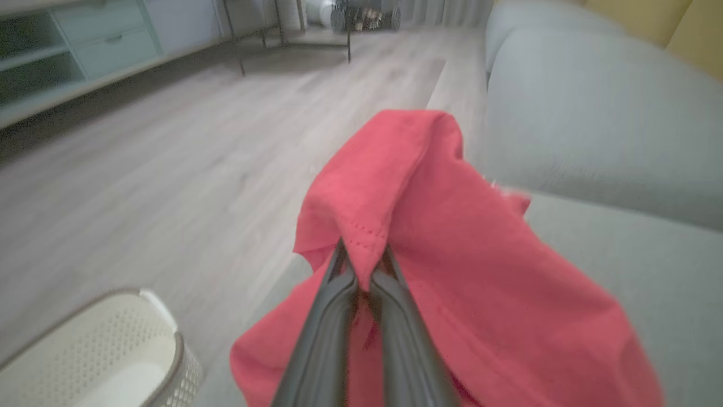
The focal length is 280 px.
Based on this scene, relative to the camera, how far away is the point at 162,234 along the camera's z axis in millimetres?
772

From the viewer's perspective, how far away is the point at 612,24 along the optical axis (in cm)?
129.7

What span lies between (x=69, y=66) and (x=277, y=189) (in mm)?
1287

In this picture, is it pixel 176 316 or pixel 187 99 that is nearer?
pixel 176 316

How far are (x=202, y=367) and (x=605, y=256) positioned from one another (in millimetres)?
644

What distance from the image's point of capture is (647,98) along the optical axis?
0.505 m

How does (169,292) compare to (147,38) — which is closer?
(169,292)

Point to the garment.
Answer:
(440, 272)

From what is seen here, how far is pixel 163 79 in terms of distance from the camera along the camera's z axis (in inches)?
68.67

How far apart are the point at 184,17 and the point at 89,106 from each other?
75.6cm

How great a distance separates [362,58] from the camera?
2.000 m

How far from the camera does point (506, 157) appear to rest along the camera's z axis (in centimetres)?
54.5

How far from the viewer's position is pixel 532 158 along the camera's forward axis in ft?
1.515

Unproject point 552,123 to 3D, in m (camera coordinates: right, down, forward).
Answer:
(0.340, -0.165, 0.485)

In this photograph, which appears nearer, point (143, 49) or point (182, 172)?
point (182, 172)

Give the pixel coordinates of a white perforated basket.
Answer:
(96, 350)

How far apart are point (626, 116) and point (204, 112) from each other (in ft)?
5.174

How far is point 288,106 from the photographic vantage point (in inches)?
54.58

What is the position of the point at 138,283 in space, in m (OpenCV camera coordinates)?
(-0.547, 0.166, 0.655)
